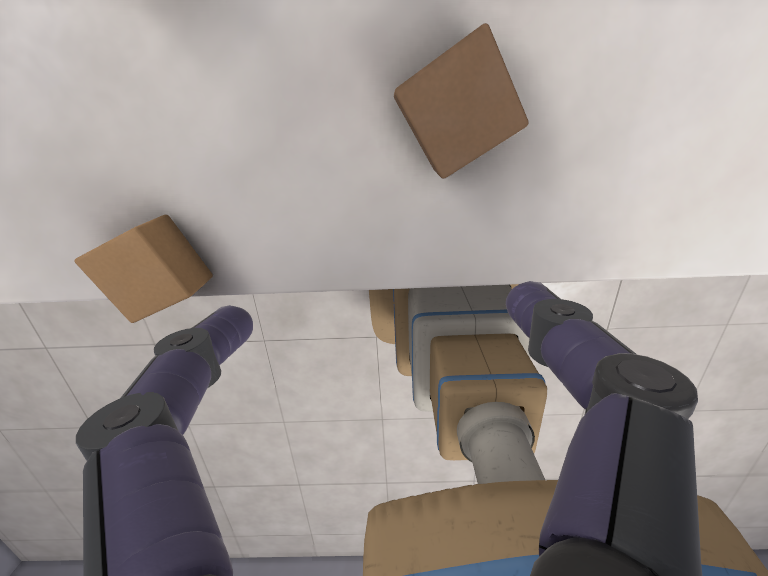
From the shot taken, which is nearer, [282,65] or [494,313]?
[282,65]

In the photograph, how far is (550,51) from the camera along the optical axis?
0.330 metres

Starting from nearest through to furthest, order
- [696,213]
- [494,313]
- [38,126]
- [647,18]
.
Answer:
[647,18] → [38,126] → [696,213] → [494,313]

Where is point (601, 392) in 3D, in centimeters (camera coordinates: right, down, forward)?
(5.1, 2.5, 8.0)

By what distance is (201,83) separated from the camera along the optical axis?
34.4cm

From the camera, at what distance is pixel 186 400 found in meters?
0.093

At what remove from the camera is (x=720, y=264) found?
42.6 centimetres

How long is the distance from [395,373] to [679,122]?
1383 millimetres

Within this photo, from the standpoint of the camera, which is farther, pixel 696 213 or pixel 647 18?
pixel 696 213

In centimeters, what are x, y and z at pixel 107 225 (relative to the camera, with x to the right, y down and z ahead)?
(-33.3, -7.5, 41.1)

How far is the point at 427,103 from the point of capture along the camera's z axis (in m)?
0.298

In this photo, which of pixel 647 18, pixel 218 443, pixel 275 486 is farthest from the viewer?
pixel 275 486

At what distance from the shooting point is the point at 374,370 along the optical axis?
1.582 m

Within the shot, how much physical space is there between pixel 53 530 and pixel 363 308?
2613 mm

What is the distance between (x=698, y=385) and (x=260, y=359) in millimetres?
2054

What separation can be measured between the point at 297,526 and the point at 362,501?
1.607ft

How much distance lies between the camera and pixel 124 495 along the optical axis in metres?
0.061

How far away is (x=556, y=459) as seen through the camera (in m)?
1.842

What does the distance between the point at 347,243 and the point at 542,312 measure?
0.329m

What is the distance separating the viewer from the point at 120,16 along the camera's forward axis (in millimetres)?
321

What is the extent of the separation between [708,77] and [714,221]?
160 mm

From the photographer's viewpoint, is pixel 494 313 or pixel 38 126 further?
pixel 494 313

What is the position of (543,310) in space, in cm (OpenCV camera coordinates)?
(5.2, 0.7, 11.1)
